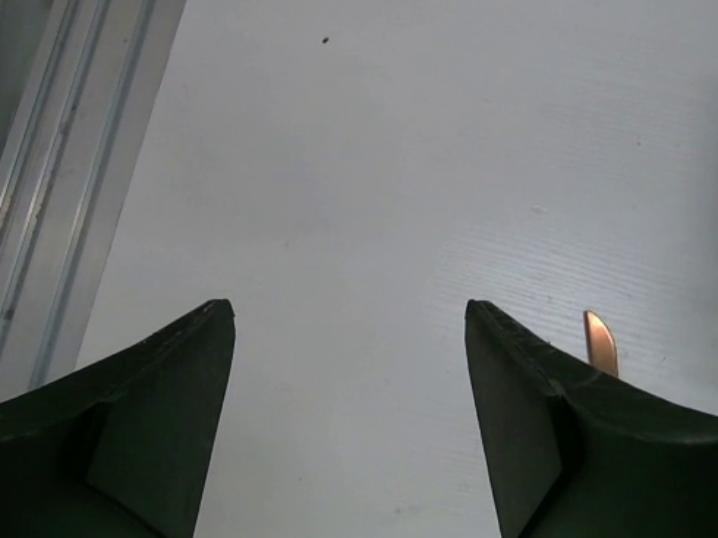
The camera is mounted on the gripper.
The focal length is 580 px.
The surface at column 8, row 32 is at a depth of 42 centimeters.
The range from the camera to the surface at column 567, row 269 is 34 centimeters.
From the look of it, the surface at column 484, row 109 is 36 centimeters from the camera.
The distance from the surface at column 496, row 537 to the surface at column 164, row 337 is 27 centimeters.
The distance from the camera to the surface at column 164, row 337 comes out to 11 centimeters.
